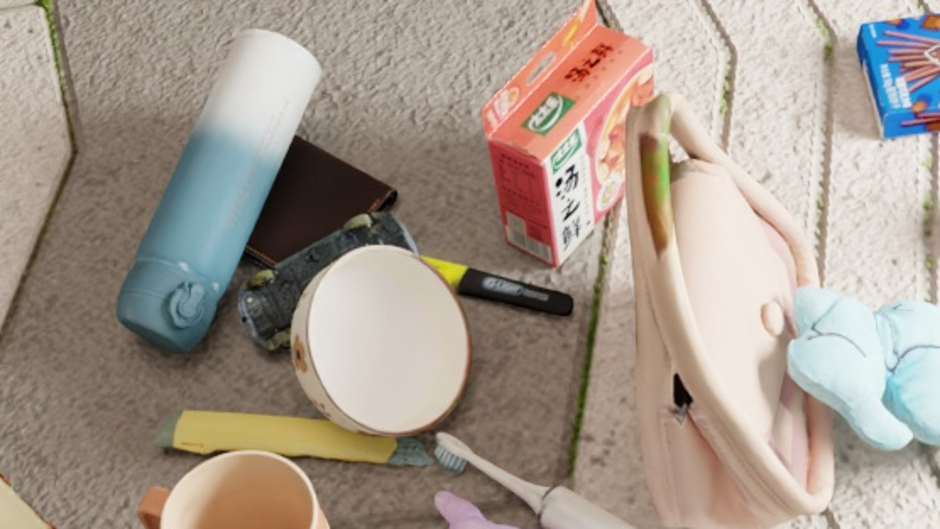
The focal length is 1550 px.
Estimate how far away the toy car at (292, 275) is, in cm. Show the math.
Opposite edges: (246, 330), (396, 217)
True size ~ 11.9 cm
Size in pixels = sqrt((396 - 246)**2 + (330 - 217)**2) = 188 px
Depth = focal length * true size / size in pixels = 1550 * 11.9 / 188 = 98.1 cm
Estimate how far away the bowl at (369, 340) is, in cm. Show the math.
Opposite edges: (382, 244), (383, 437)
True size ~ 11.5 cm
Size in pixels = sqrt((383 - 382)**2 + (437 - 244)**2) = 193 px
Depth = focal length * true size / size in pixels = 1550 * 11.5 / 193 = 92.4 cm
